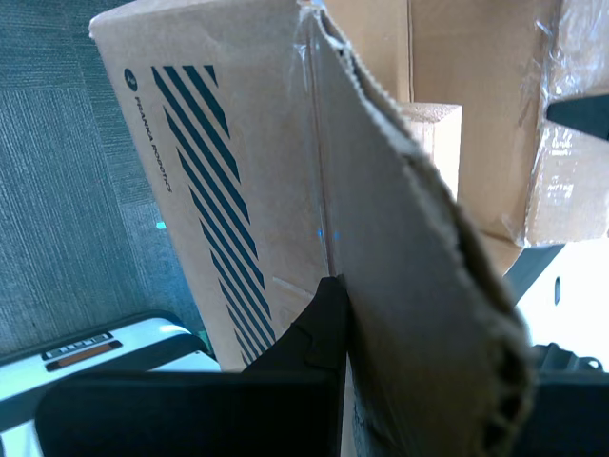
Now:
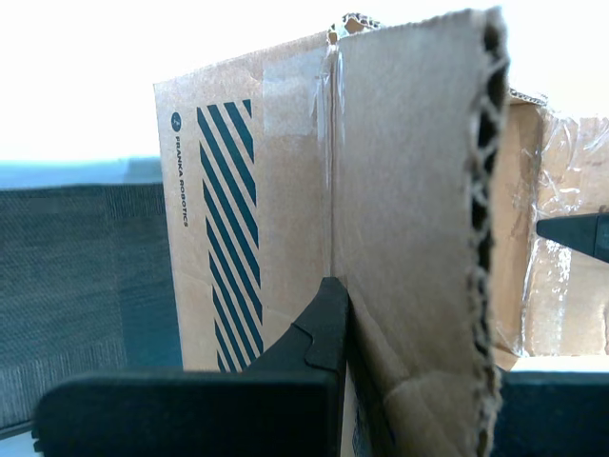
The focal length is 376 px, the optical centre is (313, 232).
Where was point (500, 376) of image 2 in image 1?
on the gripper
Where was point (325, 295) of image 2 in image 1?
on the gripper
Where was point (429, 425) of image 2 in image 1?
on the gripper
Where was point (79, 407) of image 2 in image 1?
on the gripper
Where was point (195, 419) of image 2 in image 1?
on the gripper
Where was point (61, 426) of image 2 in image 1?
on the gripper
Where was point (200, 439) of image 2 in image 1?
on the gripper
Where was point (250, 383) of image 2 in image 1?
on the gripper
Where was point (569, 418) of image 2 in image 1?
on the gripper
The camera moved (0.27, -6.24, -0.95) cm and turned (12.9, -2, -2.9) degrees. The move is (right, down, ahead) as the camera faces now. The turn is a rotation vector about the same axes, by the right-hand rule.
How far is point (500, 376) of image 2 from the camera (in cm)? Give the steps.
Same point in image 1: it moves with the camera, so can't triangulate
Depth by eye ≈ 3.6 cm
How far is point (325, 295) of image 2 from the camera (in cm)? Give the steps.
Same point in image 1: it moves with the camera, so can't triangulate
Depth by eye ≈ 9.0 cm
